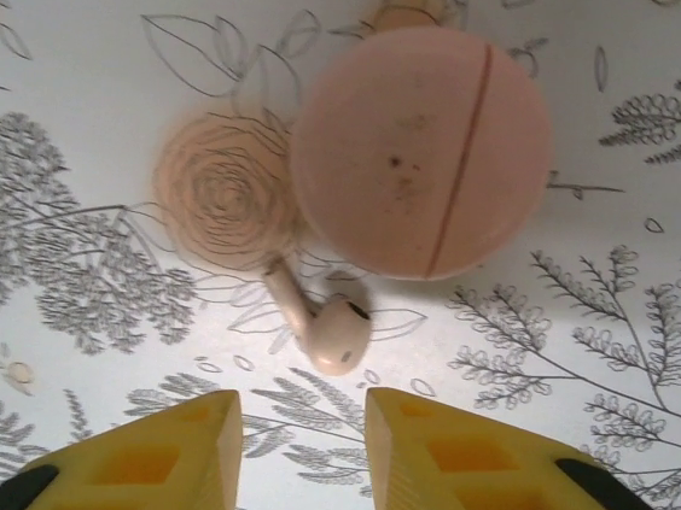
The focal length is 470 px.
* **width of the closed pink puck in scene:** 5 centimetres.
* **which farther the table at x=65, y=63 or the closed pink puck:** The table.
